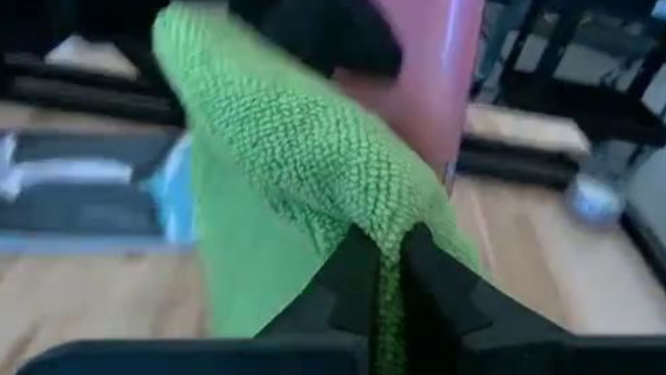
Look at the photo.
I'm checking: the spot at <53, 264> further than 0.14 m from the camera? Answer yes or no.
yes
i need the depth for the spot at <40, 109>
Close to 0.480 m.
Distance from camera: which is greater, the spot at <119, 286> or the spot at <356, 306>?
The spot at <119, 286> is deeper.
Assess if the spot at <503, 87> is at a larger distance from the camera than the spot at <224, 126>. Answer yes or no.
yes
